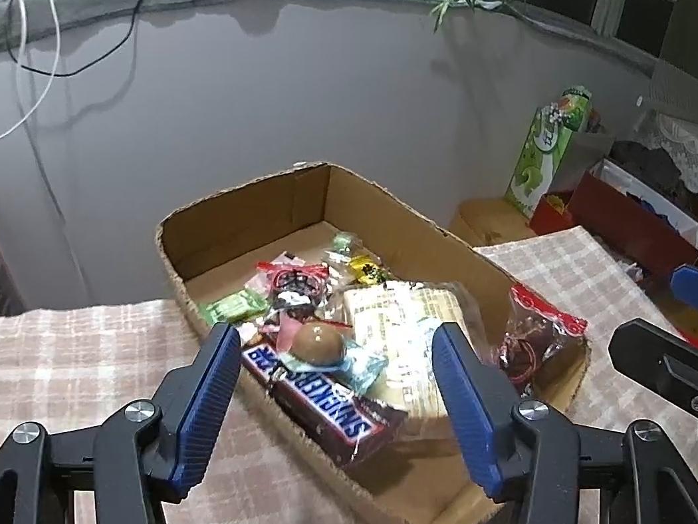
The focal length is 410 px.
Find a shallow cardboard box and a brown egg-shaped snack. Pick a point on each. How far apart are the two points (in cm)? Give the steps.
Shallow cardboard box: pixel (416, 496), depth ≈ 18.7 cm
Brown egg-shaped snack: pixel (316, 342), depth ≈ 20.1 cm
Offset in the image plane ≈ 10.5 cm
Depth offset = 20.1 - 18.7 = 1.4 cm
Total distance = sqrt(offset in the image plane^2 + depth offset^2) = sqrt(10.5^2 + 1.4^2) = 10.6 cm
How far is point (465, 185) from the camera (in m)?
0.877
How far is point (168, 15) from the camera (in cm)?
48.2
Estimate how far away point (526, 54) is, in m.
0.711
